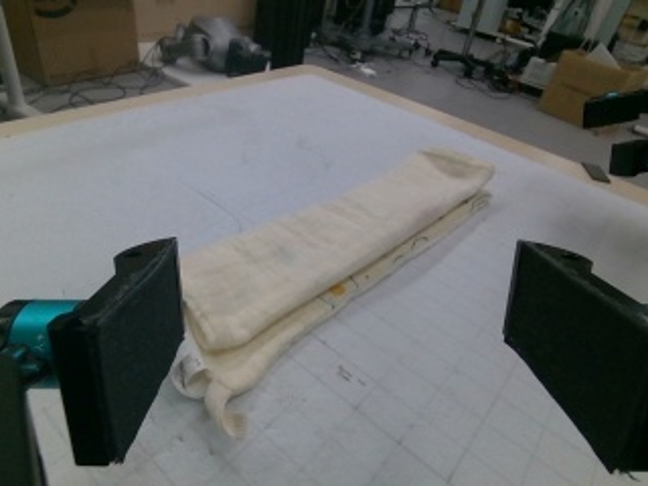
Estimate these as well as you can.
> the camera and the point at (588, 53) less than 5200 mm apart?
yes
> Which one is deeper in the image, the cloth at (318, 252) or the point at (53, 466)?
the cloth at (318, 252)
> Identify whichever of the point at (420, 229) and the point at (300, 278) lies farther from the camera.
the point at (420, 229)
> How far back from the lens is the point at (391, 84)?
2820 mm
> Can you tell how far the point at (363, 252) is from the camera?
269 mm
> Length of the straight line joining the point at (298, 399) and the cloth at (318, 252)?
93 mm
